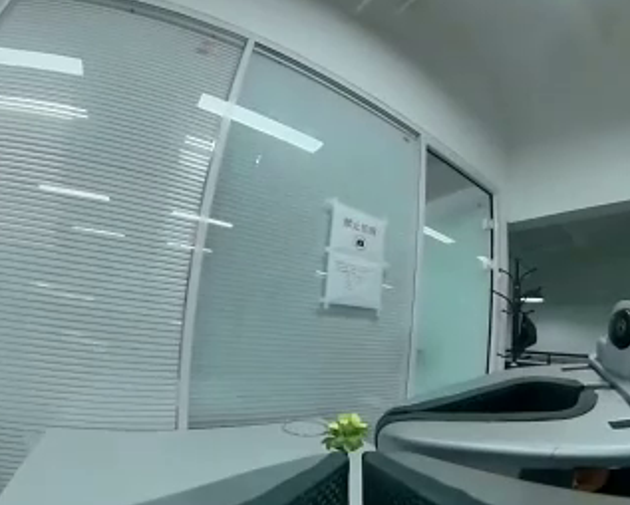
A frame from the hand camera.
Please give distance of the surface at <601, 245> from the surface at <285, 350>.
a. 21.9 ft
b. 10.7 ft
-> b
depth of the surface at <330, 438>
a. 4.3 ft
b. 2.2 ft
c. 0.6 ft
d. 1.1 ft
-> b
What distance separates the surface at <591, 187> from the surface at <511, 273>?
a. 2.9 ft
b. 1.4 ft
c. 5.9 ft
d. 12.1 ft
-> a
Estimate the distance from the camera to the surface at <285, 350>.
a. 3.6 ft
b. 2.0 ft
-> a
